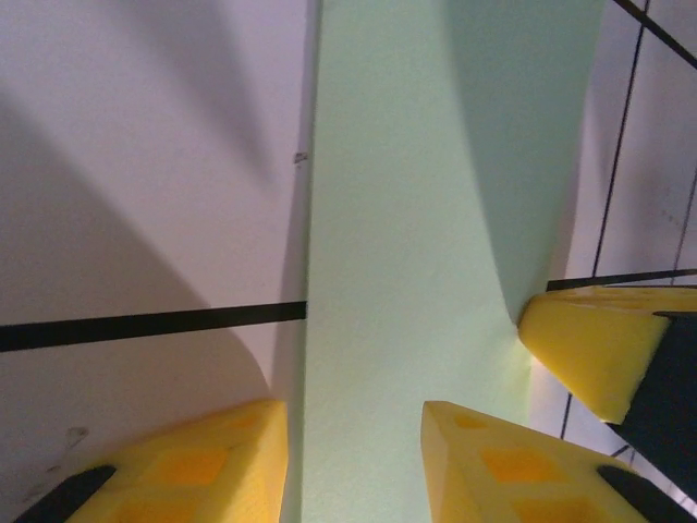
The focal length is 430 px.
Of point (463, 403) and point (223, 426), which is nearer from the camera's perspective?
point (223, 426)

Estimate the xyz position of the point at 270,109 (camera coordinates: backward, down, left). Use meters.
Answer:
(-0.080, -0.029, 0.014)

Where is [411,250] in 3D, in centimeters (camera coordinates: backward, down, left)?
(-10.9, -0.4, -1.6)

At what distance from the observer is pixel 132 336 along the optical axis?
73 millimetres

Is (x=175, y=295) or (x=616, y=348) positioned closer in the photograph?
(x=175, y=295)

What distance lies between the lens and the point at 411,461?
4.95 inches

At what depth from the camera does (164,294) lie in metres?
0.075

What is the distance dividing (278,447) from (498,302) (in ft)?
0.279

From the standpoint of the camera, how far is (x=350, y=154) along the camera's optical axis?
0.092 metres

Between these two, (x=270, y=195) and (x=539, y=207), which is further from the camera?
(x=539, y=207)

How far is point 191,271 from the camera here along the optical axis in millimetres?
77

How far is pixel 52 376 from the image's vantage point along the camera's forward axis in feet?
0.219

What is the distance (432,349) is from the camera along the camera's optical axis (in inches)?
4.79

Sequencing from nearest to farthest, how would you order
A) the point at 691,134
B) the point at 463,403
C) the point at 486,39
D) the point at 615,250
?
the point at 486,39 → the point at 463,403 → the point at 615,250 → the point at 691,134

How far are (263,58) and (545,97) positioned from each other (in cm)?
9.4

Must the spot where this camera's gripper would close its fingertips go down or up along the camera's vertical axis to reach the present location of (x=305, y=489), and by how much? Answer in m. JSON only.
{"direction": "down", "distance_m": 0.020}

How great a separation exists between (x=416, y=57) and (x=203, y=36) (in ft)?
0.162

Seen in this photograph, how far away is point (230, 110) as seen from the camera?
0.075 m

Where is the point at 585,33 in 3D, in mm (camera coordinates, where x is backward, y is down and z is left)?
(-138, -75, -77)

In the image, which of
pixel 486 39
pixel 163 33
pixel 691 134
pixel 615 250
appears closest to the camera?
pixel 163 33

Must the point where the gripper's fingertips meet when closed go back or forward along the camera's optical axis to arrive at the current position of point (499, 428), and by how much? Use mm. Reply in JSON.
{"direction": "back", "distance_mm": 18}

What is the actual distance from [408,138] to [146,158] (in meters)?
0.058

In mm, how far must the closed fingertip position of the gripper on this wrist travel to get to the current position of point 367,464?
29

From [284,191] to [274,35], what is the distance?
0.092 ft

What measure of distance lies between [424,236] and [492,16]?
60mm

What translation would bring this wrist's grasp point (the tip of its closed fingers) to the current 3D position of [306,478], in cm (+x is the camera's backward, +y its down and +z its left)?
(-0.9, 1.7, 1.1)

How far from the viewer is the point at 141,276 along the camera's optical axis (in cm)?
7.2
